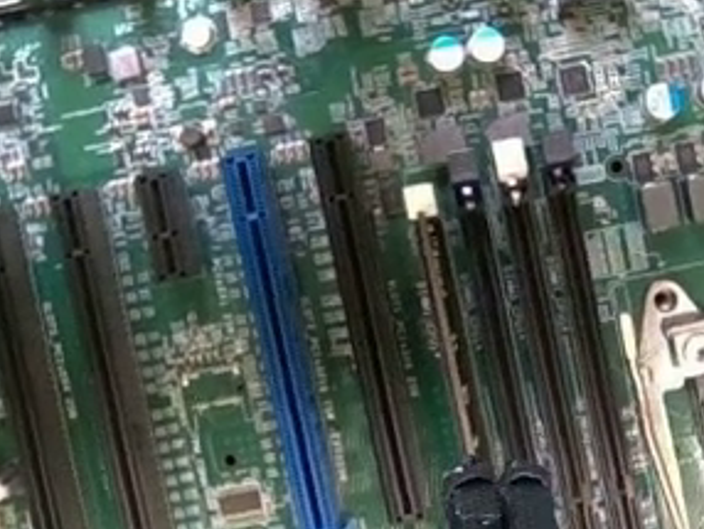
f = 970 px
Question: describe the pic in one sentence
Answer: A close-up of a computer motherboard with several long slots, small chips and capacitors, and black gripper tips at the bottom edge.

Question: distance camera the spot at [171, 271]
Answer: It's roughly 22.3 centimetres from the lens.

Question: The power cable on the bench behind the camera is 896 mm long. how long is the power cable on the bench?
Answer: The power cable is 896 mm long.

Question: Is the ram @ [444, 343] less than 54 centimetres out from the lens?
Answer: yes

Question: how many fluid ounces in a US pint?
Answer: There are 16 US fluid ounces in a US pint.

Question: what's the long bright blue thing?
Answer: It's an expansion card slot on the motherboard.

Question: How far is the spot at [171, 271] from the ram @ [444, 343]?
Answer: Estimated: 6.4 centimetres.

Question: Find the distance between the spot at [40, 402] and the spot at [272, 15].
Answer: Approximately 10.5 centimetres.

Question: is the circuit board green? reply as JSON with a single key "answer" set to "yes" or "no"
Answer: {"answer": "yes"}

